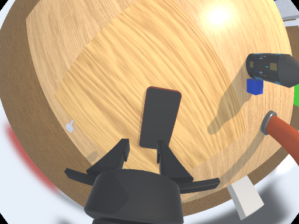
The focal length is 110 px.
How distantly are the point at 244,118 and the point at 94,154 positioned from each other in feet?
1.476

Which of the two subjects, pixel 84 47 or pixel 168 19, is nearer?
pixel 168 19

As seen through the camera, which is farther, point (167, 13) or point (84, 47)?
point (84, 47)

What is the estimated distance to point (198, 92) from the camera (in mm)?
218

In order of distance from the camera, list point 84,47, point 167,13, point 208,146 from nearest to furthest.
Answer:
point 167,13
point 84,47
point 208,146

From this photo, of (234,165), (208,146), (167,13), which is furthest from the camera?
(234,165)

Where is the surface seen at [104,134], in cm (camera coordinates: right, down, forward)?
(-11.3, 5.8, 26.4)

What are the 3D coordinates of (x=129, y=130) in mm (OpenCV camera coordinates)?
(-46, 43, 256)

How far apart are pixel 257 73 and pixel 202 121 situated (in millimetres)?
180

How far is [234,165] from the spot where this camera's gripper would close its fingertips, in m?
0.415

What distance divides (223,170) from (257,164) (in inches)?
9.96

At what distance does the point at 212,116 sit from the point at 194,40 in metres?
0.176

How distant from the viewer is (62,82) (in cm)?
21.6

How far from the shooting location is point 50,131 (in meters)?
1.413

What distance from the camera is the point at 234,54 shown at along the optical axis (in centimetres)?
18.1

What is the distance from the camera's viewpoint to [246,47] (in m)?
0.168

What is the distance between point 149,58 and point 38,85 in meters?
2.009

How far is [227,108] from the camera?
8.98 inches

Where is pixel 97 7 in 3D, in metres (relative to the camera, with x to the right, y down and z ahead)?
(-0.116, -0.232, 0.151)

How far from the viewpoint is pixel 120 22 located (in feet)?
0.555

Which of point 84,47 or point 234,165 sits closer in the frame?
point 84,47

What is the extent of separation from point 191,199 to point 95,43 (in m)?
0.673

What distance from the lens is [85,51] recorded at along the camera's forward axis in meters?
0.191

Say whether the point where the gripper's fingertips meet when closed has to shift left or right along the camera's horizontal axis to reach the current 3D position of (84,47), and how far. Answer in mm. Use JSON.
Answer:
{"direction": "left", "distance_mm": 133}

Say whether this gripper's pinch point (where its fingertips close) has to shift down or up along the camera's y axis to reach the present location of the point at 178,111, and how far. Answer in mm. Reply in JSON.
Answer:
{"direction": "up", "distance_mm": 39}

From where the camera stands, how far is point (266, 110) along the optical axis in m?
0.224

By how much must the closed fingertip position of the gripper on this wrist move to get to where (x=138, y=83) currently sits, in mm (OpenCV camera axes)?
(-14, -93, 93)
